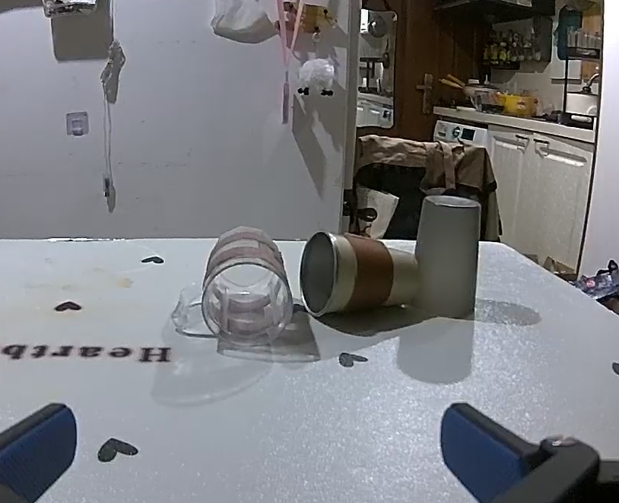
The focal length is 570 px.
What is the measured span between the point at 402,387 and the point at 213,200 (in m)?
0.98

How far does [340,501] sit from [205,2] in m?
1.17

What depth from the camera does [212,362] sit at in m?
0.42

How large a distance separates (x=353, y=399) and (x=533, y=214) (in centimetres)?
210.0

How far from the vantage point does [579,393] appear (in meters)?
0.41

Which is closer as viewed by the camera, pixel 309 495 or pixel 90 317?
pixel 309 495

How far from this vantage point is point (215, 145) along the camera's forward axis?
1.28 meters

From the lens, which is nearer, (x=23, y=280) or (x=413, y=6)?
(x=23, y=280)

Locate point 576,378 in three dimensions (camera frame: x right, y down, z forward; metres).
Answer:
(0.224, 0.103, 0.427)

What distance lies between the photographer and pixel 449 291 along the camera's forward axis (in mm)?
543

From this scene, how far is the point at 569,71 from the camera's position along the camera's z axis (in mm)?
2591

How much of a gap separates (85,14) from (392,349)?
1.09 meters

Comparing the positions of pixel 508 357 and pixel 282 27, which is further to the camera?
pixel 282 27

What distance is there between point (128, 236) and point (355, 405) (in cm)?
104.2

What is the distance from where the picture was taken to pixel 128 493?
0.889ft

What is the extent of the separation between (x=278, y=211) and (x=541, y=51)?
2.24 m

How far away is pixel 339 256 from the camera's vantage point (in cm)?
49.4

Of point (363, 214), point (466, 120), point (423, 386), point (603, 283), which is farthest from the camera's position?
point (466, 120)

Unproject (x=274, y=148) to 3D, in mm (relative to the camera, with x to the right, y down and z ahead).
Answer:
(-79, -239, 1307)

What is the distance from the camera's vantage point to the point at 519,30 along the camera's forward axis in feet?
9.81

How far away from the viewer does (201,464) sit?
304 mm

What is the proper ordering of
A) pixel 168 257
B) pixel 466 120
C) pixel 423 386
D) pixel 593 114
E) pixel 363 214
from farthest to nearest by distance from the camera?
pixel 466 120
pixel 593 114
pixel 363 214
pixel 168 257
pixel 423 386

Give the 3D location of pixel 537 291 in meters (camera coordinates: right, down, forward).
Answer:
(0.269, 0.045, 0.629)
